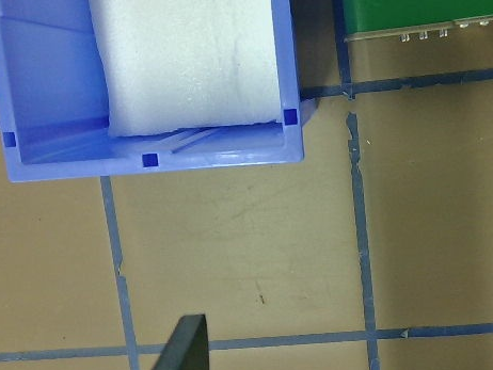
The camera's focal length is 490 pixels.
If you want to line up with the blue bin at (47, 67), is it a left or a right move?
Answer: Going by the photo, left.
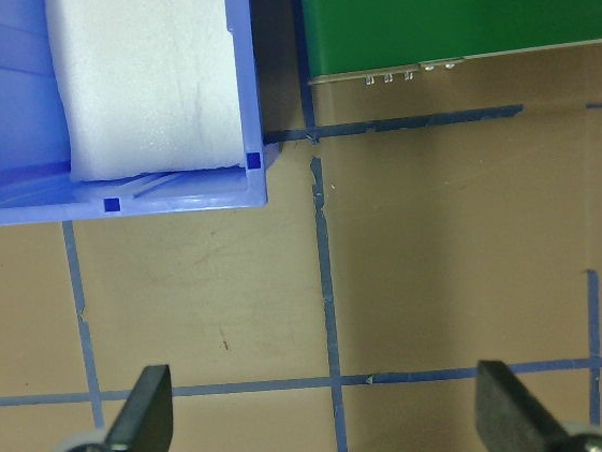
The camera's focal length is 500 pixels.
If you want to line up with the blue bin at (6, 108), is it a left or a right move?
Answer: Going by the photo, left.
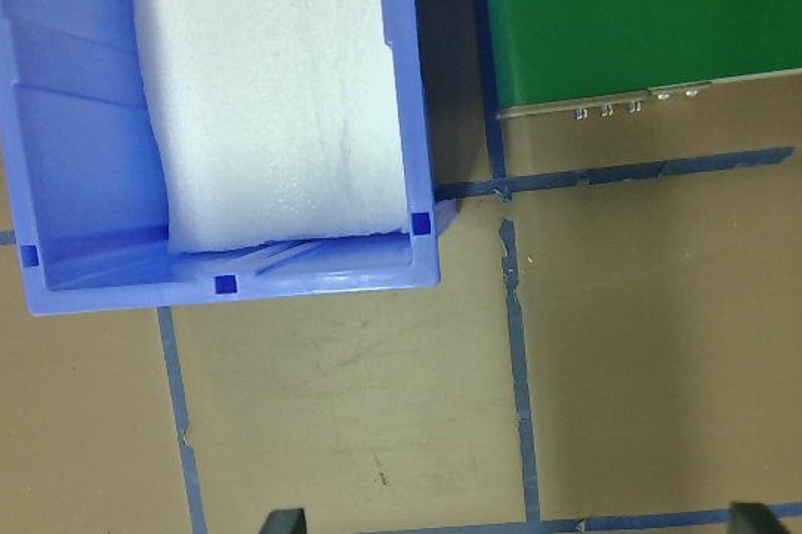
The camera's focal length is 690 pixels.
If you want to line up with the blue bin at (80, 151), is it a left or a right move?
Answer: Going by the photo, left.
